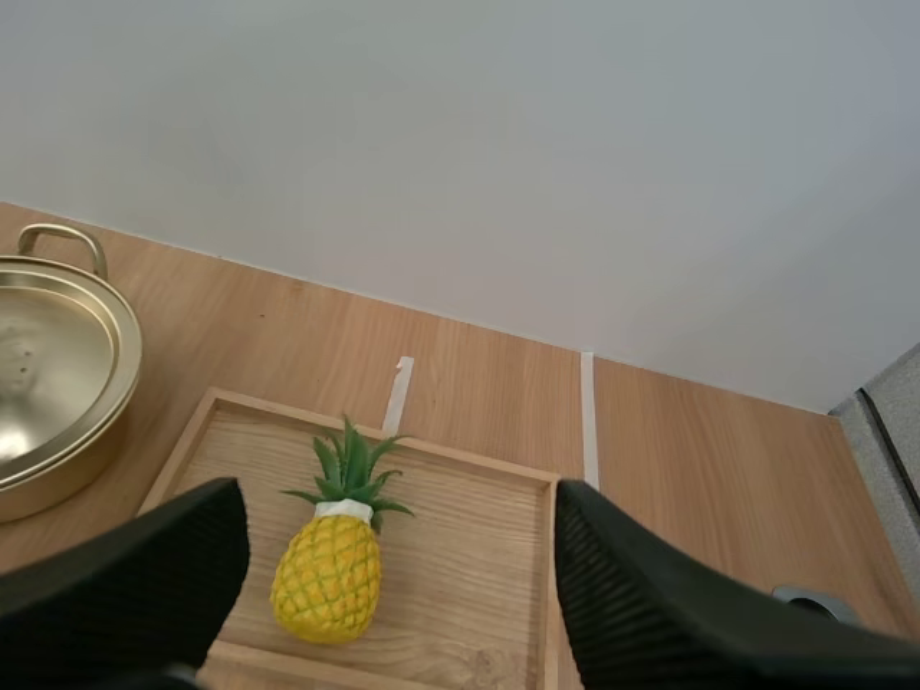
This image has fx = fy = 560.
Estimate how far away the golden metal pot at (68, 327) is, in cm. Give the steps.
Actual size: about 17.1 cm
Edges: (71, 227), (71, 493)
Size in the image = 493 - 227 = 266 px
Depth = focal length * actual size / size in the image = 560 * 17.1 / 266 = 36.0 cm
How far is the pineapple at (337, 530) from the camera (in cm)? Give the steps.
Actual size: about 10.8 cm
Edges: (297, 635), (369, 447)
Size in the image = sqrt((369 - 297)^2 + (635 - 447)^2) = 201 px
Depth = focal length * actual size / size in the image = 560 * 10.8 / 201 = 30.1 cm
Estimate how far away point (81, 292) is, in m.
0.355
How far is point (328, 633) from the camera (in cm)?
28.3
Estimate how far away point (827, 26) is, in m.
0.314
